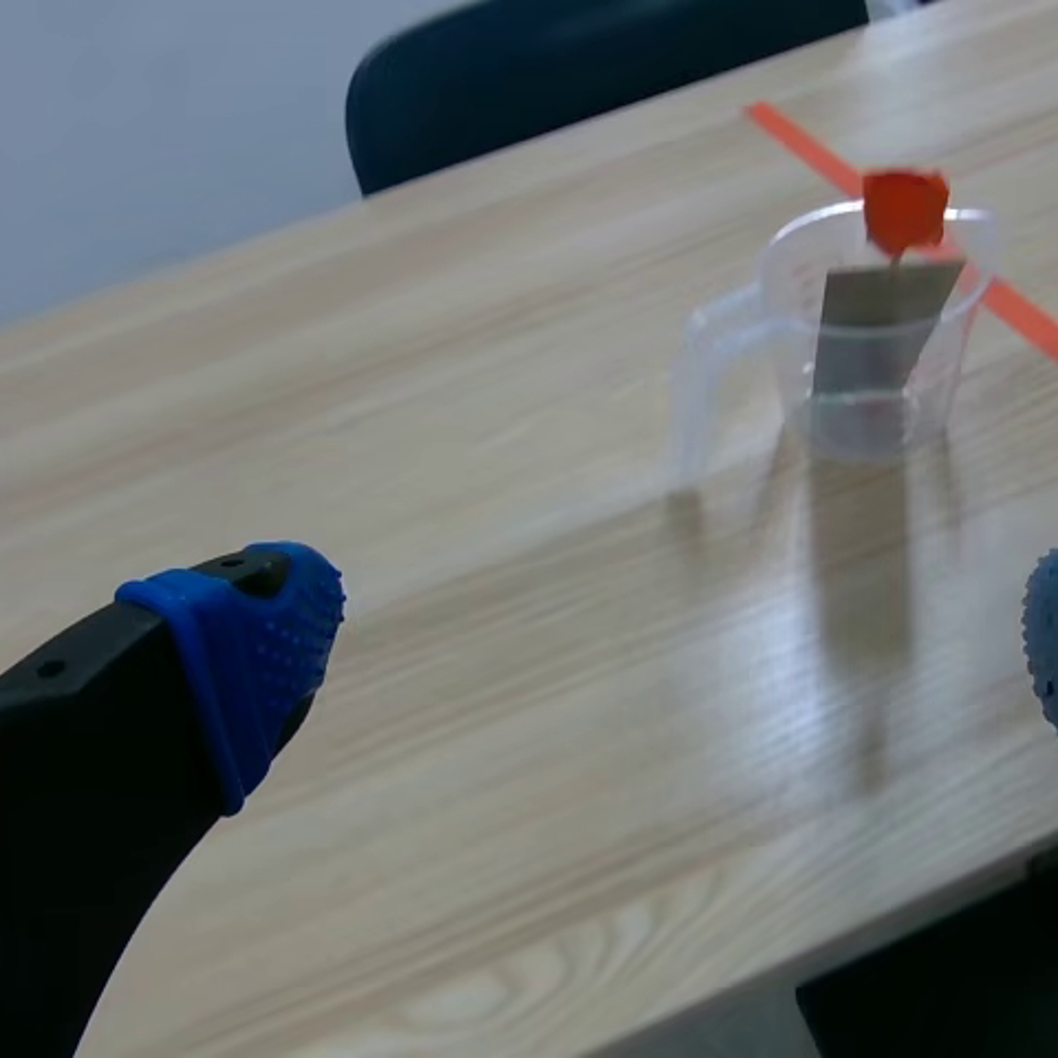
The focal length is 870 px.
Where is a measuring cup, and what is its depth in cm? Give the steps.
Pixel: (884, 402)
Endpoints: (681, 356), (974, 316)
Size in the image = sqrt((974 - 681)**2 + (356 - 316)**2) = 296 px
Real size ~ 11.3 cm
Distance from the camera = focal length * real size / size in the image = 870 * 11.3 / 296 = 33.2 cm
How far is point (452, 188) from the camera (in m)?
0.63
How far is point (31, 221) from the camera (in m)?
0.69
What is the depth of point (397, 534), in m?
0.41
